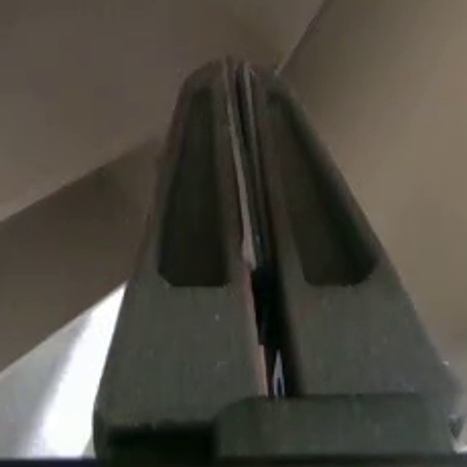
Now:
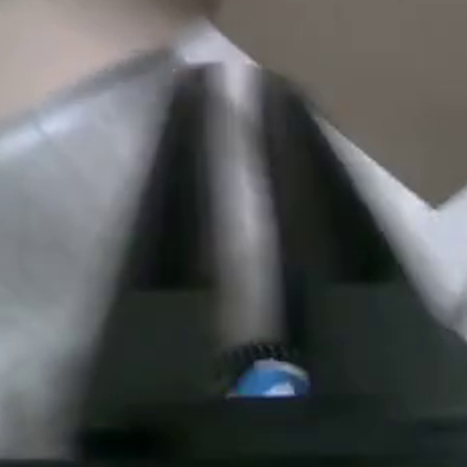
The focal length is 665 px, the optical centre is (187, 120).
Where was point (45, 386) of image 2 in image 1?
out of view
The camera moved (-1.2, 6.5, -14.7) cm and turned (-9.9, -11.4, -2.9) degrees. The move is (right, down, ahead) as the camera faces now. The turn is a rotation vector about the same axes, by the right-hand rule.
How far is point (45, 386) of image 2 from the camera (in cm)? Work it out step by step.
In image 1: out of view, so can't triangulate
Estimated depth ≈ 73.4 cm
